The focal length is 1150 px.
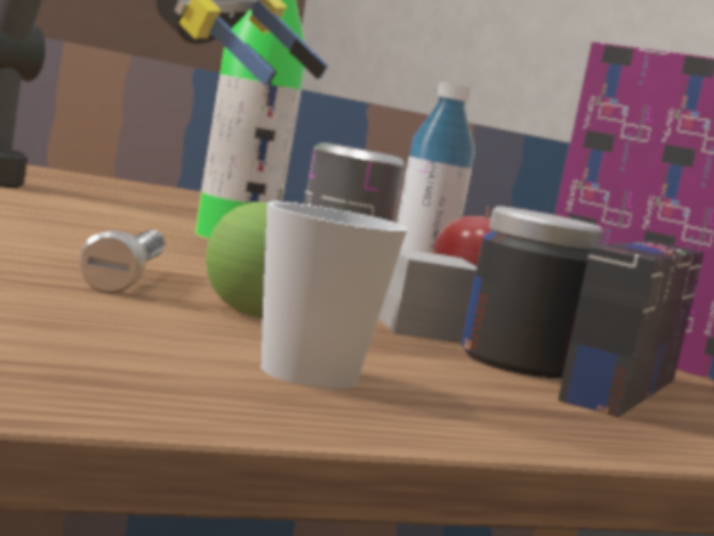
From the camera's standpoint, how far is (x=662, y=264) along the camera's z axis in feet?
2.127

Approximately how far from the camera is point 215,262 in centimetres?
71.8

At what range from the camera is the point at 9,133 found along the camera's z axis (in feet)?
3.908

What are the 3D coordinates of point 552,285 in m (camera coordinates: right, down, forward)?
(0.119, 0.011, 0.698)

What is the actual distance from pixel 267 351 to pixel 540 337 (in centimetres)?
19.2

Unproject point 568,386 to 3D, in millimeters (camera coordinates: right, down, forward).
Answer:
(120, 67, 651)

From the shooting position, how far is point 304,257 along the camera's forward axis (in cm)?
56.9

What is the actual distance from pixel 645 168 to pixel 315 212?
1.074 ft

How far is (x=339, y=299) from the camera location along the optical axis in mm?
572

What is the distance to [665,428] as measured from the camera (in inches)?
24.97

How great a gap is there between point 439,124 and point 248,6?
0.236m

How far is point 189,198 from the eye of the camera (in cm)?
143.8

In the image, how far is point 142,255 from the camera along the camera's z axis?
735mm

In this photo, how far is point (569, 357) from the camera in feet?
2.132

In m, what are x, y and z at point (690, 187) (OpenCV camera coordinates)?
(0.241, -0.058, 0.830)
